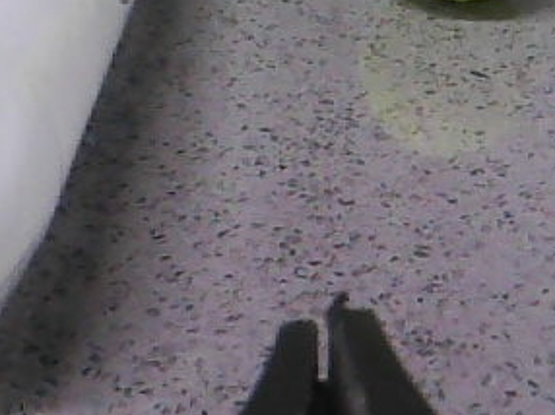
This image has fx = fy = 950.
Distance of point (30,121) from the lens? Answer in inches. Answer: 7.2 inches
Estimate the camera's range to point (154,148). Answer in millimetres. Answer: 257 millimetres
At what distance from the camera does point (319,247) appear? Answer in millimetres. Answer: 225 millimetres
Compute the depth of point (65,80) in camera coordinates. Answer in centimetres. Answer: 19.9 centimetres
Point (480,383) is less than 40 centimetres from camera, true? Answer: yes
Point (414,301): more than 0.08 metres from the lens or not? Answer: yes
